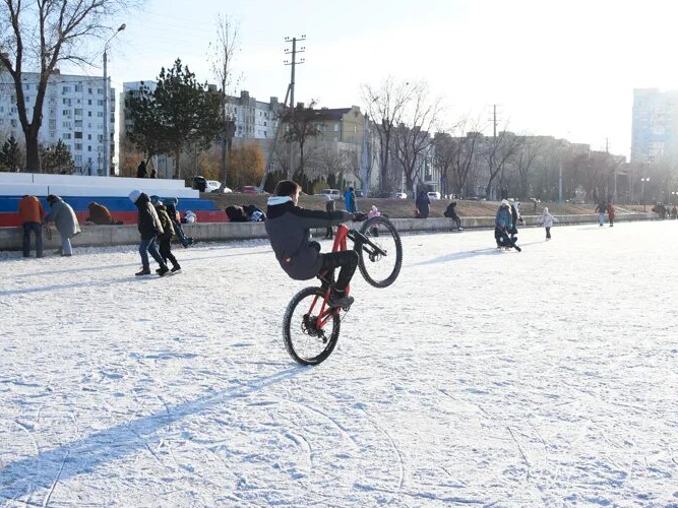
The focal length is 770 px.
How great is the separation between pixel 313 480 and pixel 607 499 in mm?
1491

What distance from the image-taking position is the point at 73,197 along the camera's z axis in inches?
905

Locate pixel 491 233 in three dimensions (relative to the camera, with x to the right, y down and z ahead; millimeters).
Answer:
(6657, -913, 33515)

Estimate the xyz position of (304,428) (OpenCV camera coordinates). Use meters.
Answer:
(-0.22, 1.12, 5.01)

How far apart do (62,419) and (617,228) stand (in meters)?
41.8

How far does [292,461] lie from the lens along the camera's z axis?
172 inches

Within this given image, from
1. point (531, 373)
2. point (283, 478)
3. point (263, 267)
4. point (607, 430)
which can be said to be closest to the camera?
point (283, 478)

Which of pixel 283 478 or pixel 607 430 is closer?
pixel 283 478

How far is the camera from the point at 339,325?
23.1 ft

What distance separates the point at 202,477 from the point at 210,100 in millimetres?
39612

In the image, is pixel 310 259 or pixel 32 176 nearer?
pixel 310 259

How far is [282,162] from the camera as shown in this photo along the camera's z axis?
261ft

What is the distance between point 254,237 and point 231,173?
4766 centimetres

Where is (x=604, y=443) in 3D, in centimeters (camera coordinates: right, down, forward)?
(161, 115, 468)

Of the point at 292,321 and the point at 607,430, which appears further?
the point at 292,321

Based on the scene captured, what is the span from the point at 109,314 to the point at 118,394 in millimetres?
4028

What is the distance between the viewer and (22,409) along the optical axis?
17.7 feet

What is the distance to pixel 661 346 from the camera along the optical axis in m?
7.69

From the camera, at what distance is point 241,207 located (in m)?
26.7

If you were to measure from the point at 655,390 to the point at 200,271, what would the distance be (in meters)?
10.4

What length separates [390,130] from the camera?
56886 mm

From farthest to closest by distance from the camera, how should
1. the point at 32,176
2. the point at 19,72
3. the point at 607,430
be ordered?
the point at 19,72 > the point at 32,176 > the point at 607,430

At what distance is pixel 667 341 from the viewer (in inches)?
313
